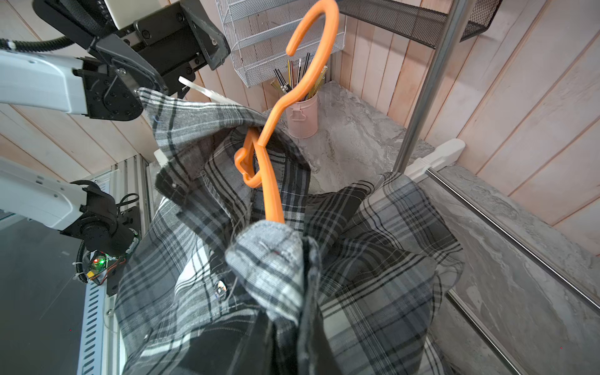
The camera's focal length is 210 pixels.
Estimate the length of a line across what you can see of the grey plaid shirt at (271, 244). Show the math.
Actual span ≈ 38.7 cm
Endpoints: (148, 232), (462, 265)
Span in pixels = √((462 − 148)² + (265 − 232)²) = 316 px
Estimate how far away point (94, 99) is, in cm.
26.2
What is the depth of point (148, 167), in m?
0.669
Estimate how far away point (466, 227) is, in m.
0.409
